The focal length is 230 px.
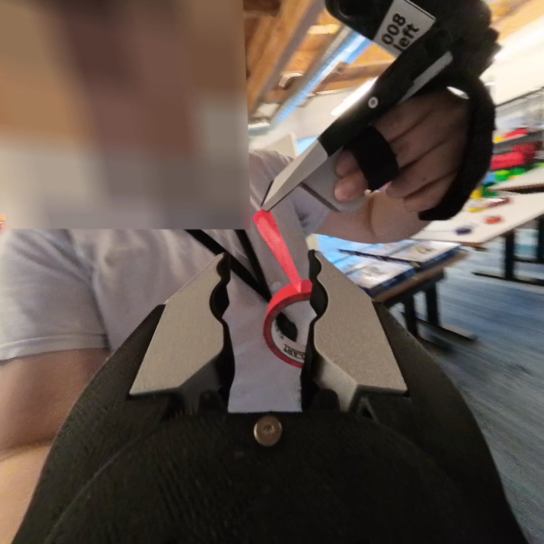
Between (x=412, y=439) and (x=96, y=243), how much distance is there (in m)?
0.322

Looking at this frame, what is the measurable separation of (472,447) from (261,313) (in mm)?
266

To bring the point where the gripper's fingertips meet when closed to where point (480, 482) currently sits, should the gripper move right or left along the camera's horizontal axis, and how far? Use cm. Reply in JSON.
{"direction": "right", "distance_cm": 4.4}

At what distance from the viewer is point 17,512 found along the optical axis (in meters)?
0.130

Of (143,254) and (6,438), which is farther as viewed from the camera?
(143,254)

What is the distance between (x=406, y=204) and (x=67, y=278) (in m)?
0.344

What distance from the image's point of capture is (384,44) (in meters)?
0.181

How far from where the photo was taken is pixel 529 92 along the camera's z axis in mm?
4024

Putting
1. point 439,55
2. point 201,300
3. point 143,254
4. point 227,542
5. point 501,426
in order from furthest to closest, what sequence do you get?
point 501,426
point 143,254
point 439,55
point 201,300
point 227,542

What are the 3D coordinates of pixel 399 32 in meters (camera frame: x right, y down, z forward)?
(0.094, -0.176, 0.167)

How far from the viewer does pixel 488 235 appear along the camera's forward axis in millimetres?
1364

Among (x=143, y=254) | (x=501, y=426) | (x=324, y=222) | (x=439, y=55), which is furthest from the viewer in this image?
(x=501, y=426)

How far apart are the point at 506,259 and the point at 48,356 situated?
303.5 centimetres

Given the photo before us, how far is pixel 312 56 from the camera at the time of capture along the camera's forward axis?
12.936ft

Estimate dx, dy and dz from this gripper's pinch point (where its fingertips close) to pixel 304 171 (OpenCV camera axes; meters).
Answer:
(0.025, -0.060, 0.014)

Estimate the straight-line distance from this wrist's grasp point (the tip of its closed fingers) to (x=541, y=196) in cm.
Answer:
272.5

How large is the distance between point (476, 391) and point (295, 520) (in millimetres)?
1801

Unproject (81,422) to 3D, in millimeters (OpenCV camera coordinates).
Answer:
(-46, 37, 56)

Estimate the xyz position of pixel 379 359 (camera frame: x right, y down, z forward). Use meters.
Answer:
(0.033, 0.027, 0.070)

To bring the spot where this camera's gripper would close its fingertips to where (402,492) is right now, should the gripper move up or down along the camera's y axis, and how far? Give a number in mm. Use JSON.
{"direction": "down", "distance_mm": 54}

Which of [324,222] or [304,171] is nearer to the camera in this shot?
[304,171]

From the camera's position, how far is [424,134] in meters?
0.158

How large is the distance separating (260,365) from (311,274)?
0.213m

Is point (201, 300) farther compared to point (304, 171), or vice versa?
point (304, 171)

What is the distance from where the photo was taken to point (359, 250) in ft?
5.606

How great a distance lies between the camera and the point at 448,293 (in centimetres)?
223.3

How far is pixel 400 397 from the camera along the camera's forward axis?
0.060 m
